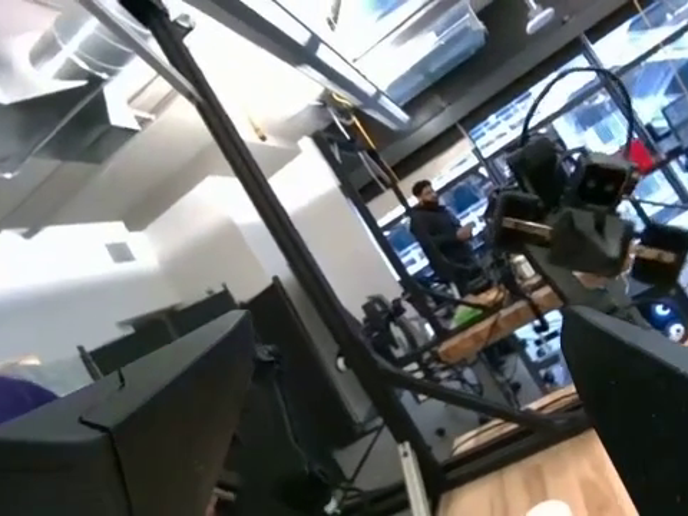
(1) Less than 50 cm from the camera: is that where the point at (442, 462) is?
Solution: no
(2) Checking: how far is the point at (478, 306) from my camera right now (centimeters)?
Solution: around 190.8 cm
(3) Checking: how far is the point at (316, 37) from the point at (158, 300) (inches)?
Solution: around 102.2 in
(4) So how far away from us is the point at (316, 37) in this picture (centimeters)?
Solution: around 269.0 cm
